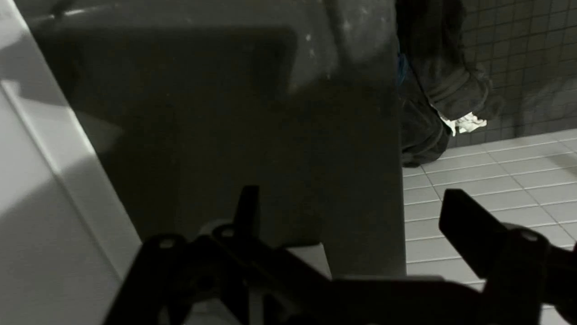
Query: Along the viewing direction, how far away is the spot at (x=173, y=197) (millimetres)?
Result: 243
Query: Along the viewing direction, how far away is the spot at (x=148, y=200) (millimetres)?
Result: 246
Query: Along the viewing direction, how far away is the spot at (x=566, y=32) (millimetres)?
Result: 1028
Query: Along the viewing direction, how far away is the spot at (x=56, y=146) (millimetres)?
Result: 205
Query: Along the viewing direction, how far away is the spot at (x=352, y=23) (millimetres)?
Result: 179
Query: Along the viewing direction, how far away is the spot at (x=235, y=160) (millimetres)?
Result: 223
